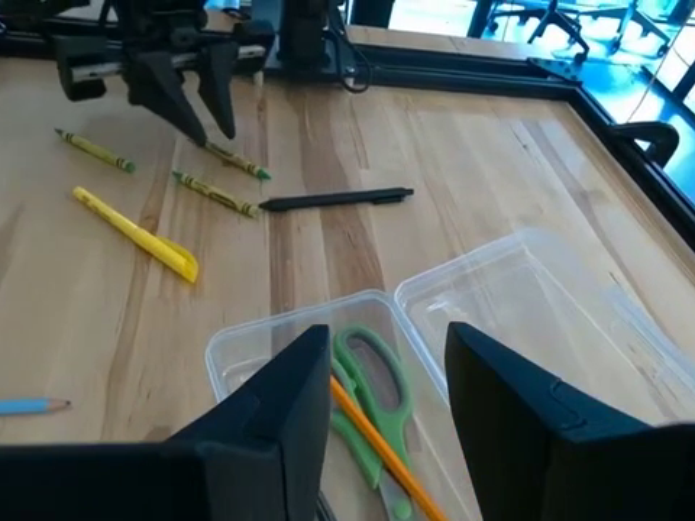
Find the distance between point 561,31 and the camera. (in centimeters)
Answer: 344.8 centimeters
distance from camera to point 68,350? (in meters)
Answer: 0.290 meters
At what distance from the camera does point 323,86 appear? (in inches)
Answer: 22.6 inches
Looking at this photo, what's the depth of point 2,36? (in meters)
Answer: 0.500 meters
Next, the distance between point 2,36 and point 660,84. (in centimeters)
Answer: 379.5 centimeters
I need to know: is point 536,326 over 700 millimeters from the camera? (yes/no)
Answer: no
